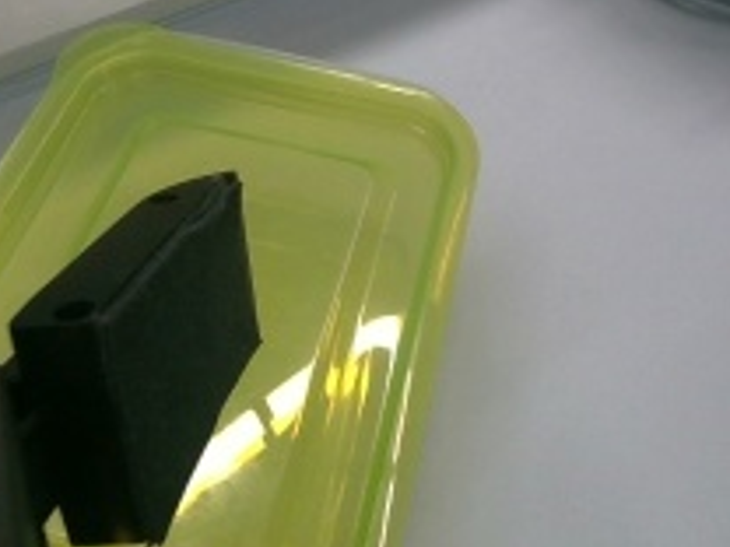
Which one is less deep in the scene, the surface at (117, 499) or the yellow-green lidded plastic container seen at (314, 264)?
The surface at (117, 499).
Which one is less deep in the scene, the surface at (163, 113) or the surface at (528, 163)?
The surface at (163, 113).
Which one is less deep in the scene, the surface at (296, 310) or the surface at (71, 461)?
The surface at (71, 461).
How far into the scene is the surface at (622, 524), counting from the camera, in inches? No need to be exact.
8 inches.
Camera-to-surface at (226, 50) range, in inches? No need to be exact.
8 inches.
